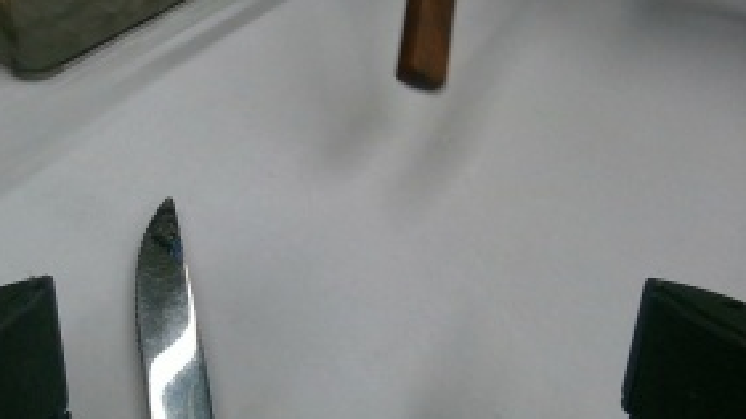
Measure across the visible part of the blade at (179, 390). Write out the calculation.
True span: about 1.3 cm
Edge pixels: (151, 394), (206, 387)
Span in pixels = sqrt((206 - 151)^2 + (394 - 387)^2) = 55 px
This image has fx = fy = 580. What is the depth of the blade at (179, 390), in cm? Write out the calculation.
Distance from the camera = focal length * true span / span in pixels = 580 * 1.3 / 55 = 13.7 cm
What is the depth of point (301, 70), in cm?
23.7
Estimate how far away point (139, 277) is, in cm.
15.7
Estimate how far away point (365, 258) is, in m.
0.176
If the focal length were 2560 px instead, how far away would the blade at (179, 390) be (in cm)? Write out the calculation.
Distance from the camera = focal length * true span / span in pixels = 2560 * 1.3 / 55 = 60.5 cm
